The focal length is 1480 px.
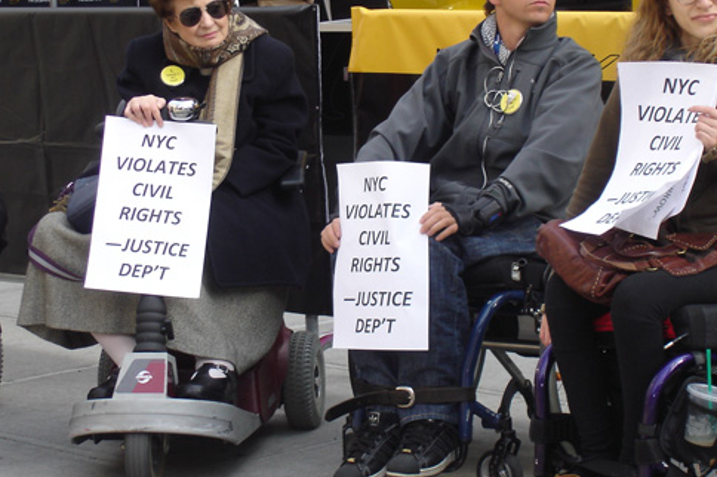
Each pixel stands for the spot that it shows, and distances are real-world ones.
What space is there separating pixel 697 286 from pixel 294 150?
5.40 ft

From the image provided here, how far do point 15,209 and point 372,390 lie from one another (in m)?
3.61

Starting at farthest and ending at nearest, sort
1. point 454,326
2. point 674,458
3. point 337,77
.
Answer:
1. point 337,77
2. point 454,326
3. point 674,458

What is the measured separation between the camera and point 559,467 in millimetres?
3762

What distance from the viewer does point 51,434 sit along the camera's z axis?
5.01 metres

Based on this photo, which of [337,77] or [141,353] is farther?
[337,77]

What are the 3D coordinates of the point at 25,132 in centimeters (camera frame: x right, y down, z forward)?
(-162, -52, 715)

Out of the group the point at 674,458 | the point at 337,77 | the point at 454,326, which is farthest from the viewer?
the point at 337,77

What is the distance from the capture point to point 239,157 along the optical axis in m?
4.63

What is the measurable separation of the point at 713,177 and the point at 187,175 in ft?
5.28

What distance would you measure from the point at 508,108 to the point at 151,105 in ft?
3.53

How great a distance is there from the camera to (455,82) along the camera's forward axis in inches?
178

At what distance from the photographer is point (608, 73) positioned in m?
4.88

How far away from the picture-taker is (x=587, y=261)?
3.63m

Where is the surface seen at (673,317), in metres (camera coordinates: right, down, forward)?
(0.74, 0.19, 3.51)

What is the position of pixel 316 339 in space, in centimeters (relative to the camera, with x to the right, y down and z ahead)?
(-14, 35, 504)

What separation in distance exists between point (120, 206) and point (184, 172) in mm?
219

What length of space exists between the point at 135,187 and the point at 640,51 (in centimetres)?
159

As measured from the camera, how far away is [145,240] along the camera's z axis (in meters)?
4.41

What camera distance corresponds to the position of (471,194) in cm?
429

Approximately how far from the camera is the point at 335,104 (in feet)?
20.4

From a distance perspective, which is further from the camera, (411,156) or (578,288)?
(411,156)
